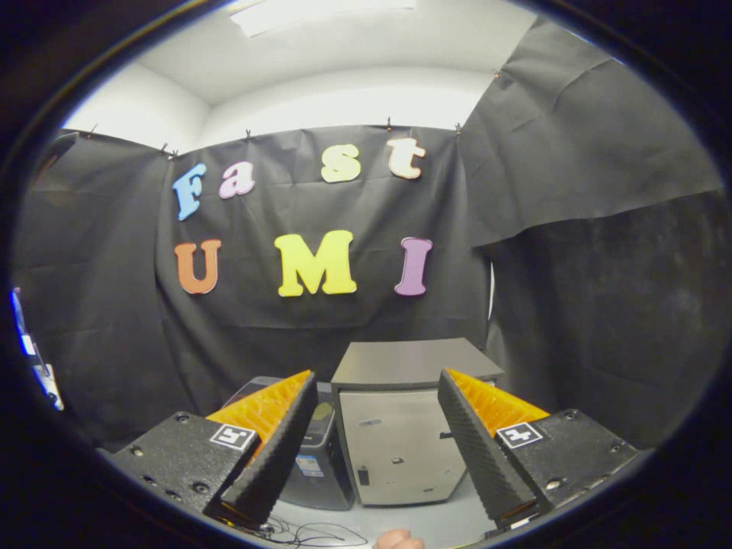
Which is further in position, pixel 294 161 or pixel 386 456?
pixel 294 161

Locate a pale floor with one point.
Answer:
(434, 522)

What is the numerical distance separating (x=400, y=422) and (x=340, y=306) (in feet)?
2.285

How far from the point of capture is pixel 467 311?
1049mm

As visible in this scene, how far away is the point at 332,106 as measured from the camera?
45.85 inches

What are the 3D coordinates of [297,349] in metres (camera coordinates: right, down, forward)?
(-0.330, 0.409, 1.093)

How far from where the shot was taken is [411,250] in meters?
1.102

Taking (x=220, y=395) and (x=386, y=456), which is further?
(x=220, y=395)

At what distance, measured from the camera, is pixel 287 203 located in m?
1.104

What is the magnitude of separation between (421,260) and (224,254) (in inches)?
38.69

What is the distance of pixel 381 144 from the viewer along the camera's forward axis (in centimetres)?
114.3

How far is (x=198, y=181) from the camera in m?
1.115

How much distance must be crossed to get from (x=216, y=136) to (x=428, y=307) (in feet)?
6.022

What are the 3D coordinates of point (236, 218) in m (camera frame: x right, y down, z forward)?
(-0.677, -0.334, 1.122)

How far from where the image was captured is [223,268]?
110.5 centimetres

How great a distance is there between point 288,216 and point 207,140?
3.470 feet

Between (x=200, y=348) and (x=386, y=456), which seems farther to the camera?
(x=200, y=348)

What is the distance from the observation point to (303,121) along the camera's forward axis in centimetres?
116.0

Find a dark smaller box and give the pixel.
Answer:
(319, 457)
